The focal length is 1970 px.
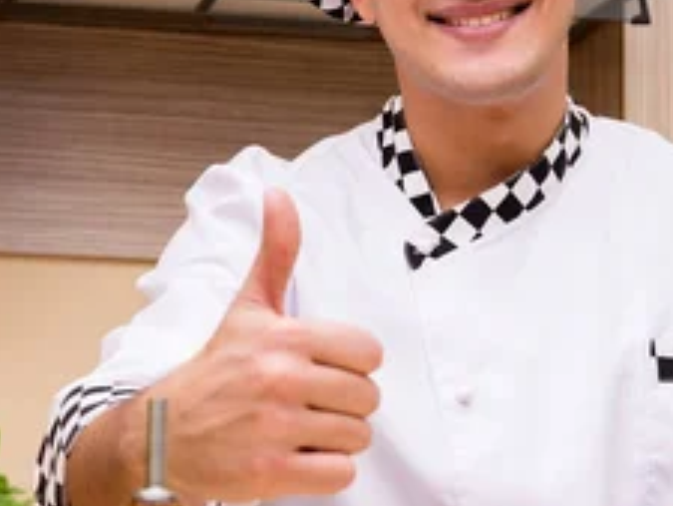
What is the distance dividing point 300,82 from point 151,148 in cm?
26

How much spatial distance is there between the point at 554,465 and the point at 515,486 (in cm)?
4

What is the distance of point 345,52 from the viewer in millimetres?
3130

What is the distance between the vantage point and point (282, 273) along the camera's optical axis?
1.21m

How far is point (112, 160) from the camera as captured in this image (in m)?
3.02

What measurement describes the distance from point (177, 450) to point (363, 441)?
0.13 metres

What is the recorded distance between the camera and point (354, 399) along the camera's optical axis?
1155mm

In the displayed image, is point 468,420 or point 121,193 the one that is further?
point 121,193

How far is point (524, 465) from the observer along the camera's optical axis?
1.60m

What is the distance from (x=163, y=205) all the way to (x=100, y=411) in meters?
1.63

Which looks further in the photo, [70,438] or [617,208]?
[617,208]

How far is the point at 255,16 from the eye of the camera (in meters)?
2.96

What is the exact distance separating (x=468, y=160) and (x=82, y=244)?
4.42 ft

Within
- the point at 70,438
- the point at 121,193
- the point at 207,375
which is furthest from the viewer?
the point at 121,193

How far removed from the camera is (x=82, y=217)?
2998mm

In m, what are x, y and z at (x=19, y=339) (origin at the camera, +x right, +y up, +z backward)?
(-0.48, -0.13, -2.97)

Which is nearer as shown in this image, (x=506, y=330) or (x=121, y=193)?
(x=506, y=330)

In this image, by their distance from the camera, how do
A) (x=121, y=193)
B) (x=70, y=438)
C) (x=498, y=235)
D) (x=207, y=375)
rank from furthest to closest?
(x=121, y=193)
(x=498, y=235)
(x=70, y=438)
(x=207, y=375)

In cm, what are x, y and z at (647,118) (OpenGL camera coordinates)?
(45, 19, -286)

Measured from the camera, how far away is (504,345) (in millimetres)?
1651

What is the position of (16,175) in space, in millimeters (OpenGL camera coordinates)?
(-485, 118, -2975)

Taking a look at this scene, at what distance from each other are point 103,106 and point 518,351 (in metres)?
1.49

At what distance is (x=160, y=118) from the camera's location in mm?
3044
